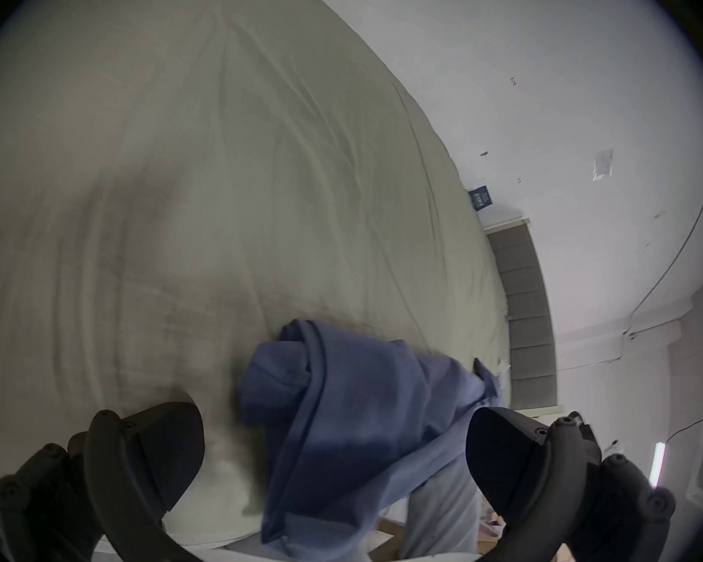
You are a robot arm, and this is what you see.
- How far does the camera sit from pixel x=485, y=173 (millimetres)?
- 1153 millimetres.
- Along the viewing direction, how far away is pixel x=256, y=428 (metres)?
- 0.118 metres.
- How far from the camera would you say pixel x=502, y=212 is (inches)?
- 54.4 inches.
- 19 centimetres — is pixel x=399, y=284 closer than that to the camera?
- No.
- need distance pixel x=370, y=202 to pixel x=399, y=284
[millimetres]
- 105 millimetres.
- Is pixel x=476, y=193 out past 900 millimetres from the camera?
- Yes.
